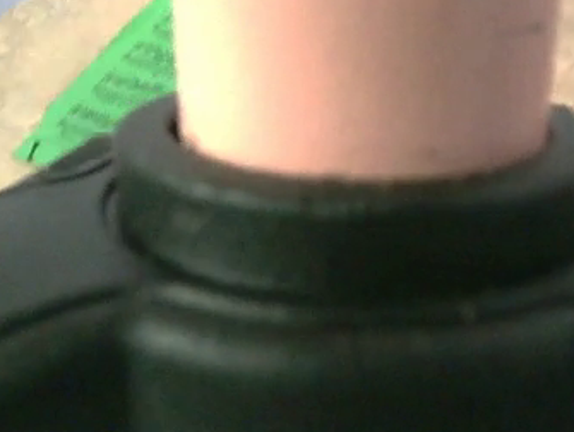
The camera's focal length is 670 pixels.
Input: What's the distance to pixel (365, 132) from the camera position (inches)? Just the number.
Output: 2.3
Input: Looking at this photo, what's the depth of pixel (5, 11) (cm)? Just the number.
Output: 72.4
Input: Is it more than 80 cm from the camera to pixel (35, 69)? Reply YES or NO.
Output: NO
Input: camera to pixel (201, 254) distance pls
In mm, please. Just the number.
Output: 58
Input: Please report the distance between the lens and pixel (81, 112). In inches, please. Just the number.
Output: 21.3
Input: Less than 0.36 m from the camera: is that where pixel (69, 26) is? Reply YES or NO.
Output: NO
